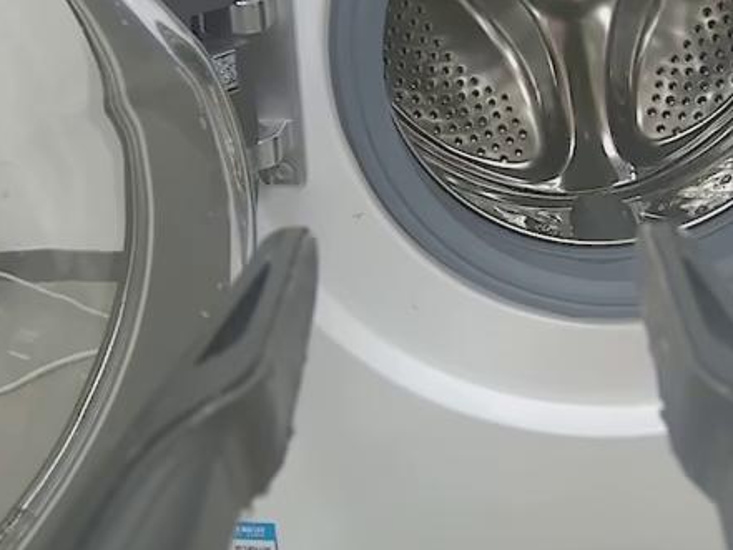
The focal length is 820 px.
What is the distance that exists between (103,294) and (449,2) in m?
0.549

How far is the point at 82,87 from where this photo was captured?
1.035 ft

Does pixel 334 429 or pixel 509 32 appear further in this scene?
pixel 509 32

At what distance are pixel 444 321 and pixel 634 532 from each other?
0.717ft

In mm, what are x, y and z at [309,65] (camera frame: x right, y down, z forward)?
(-32, -120, 469)

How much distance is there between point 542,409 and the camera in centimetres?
55.5

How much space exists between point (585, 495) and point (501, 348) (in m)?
0.131

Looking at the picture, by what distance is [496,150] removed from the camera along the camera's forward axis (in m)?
0.864

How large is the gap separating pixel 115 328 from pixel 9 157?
0.302 feet

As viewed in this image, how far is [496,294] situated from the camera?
20.80 inches

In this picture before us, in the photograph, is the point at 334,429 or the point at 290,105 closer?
the point at 290,105

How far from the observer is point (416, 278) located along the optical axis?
0.529 m

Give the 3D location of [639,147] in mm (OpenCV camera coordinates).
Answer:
(294, -138, 845)

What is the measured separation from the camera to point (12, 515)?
36.3 cm

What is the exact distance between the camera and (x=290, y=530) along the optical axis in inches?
24.75

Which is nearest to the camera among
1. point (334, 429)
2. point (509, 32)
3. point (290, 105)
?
point (290, 105)

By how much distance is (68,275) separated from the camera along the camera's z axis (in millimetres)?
348

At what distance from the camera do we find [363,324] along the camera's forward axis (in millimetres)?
548

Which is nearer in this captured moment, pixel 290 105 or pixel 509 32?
pixel 290 105

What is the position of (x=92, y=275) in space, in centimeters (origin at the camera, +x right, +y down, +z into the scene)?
(-11.1, -0.1, 35.5)

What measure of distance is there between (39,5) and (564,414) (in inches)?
15.99

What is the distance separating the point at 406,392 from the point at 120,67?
12.20 inches

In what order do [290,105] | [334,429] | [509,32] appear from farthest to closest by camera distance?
[509,32]
[334,429]
[290,105]
